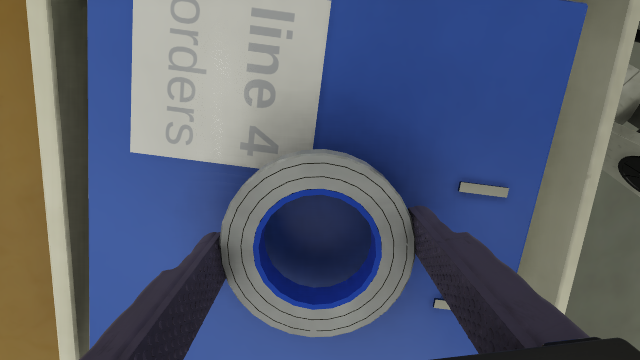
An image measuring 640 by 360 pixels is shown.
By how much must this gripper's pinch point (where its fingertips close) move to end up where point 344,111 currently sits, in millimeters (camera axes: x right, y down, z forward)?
(16, -74, 10)

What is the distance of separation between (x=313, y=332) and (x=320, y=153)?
100 millimetres

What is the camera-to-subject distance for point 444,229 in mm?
162

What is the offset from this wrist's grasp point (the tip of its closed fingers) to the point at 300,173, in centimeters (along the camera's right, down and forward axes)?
(-0.8, -3.7, -2.4)

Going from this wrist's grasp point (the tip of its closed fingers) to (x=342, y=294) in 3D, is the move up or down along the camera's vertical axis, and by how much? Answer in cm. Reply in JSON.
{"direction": "down", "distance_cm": 3.0}

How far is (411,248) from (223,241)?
0.099 m

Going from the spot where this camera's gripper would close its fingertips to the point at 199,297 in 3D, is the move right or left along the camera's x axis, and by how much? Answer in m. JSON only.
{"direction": "left", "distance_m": 0.051}

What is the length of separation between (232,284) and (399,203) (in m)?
0.099

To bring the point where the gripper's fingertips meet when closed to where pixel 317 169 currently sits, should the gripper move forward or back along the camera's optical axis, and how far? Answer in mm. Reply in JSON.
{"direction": "back", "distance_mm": 24}

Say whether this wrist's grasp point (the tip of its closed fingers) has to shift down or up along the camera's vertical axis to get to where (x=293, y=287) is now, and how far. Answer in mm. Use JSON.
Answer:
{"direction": "down", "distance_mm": 28}

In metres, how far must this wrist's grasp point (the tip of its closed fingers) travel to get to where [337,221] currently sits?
0.028

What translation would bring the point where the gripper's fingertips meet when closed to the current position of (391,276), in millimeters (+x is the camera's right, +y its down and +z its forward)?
(40, 18, -12)

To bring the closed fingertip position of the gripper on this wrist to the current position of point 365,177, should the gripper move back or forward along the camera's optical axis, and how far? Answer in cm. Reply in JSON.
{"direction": "back", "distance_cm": 2.4}

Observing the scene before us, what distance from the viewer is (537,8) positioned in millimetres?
203

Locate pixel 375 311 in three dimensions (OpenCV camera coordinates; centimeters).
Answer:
(3.0, 7.2, 19.8)

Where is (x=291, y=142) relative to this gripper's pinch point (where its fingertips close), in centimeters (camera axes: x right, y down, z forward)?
(-1.6, -5.6, 1.3)

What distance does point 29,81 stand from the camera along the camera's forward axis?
12.04 inches

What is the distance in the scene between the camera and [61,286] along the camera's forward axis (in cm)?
26.6

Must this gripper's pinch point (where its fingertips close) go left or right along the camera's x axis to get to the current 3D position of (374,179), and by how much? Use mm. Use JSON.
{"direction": "right", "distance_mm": 29}

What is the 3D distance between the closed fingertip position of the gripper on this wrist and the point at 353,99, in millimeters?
84
